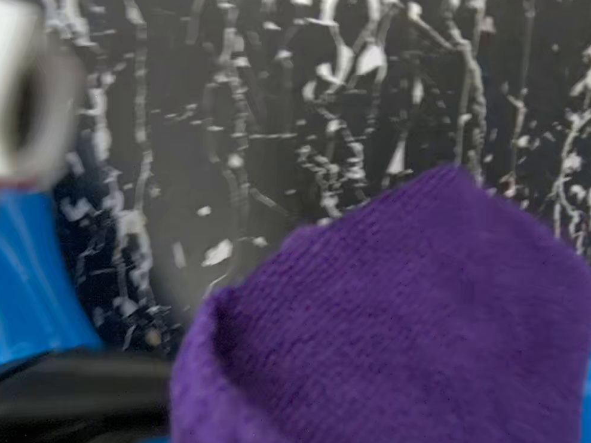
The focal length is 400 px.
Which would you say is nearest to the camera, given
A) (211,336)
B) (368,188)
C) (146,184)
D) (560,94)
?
(211,336)

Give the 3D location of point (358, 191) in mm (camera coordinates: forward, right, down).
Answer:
(142, 23, -10)

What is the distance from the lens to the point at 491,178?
0.394ft

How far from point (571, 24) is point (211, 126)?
127mm

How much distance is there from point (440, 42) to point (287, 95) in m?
0.056

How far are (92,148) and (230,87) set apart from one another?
76mm

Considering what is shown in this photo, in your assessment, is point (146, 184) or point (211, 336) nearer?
point (211, 336)

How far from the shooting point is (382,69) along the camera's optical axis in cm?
13.6

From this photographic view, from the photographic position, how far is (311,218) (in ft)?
0.496

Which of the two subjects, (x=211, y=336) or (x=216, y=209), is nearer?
(x=211, y=336)

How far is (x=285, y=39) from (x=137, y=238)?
4.01 inches

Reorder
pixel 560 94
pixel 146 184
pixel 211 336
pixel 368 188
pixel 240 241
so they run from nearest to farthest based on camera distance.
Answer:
1. pixel 211 336
2. pixel 560 94
3. pixel 368 188
4. pixel 240 241
5. pixel 146 184

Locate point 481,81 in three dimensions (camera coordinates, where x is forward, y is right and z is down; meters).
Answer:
(0.121, 0.058, -0.040)

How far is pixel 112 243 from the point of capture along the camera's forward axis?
0.199 m

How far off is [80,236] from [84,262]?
0.039 feet

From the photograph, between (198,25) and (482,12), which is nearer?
(482,12)

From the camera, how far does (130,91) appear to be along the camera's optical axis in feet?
0.618

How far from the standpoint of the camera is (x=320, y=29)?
0.480 ft

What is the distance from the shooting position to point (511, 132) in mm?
117

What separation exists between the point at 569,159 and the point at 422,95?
0.160 ft

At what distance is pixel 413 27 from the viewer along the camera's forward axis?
131 millimetres

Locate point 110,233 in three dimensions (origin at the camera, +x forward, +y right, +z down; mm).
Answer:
(199, -81, 6)

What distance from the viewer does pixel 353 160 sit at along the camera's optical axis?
142 millimetres
